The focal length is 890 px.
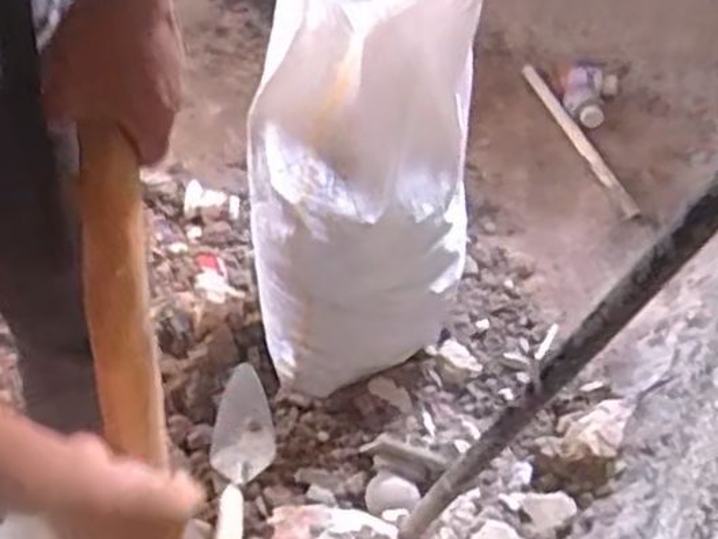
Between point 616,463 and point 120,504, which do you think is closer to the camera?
point 120,504

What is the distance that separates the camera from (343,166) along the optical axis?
1.044m

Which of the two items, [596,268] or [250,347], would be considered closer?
[250,347]

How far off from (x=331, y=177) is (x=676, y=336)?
1.831 feet

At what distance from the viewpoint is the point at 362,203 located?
103.4 centimetres

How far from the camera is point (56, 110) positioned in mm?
531

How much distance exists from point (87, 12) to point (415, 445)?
0.763 m

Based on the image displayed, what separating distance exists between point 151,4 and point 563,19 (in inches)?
51.90

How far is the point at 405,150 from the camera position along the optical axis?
104.0 centimetres

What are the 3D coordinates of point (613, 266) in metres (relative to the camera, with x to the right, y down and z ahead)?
(0.398, -0.006, 1.425)

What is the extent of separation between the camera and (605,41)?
1.671 m

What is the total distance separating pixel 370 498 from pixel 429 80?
1.662ft

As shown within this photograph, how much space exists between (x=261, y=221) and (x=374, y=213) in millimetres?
153

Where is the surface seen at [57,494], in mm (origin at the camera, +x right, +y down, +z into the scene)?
(-166, 124, 492)

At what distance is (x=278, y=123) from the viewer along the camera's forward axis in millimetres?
1043

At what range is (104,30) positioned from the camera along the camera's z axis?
50.2 cm

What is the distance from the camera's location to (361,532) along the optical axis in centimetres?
104.9

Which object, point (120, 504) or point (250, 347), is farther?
point (250, 347)

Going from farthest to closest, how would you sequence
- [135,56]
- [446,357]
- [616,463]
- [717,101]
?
[717,101] > [446,357] > [616,463] > [135,56]

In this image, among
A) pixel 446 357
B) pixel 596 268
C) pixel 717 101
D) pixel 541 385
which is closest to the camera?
pixel 541 385

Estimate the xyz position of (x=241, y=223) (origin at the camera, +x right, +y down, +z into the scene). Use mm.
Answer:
(-187, -72, 1409)

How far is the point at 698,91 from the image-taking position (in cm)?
163.8

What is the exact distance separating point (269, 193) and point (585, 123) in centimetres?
75.6
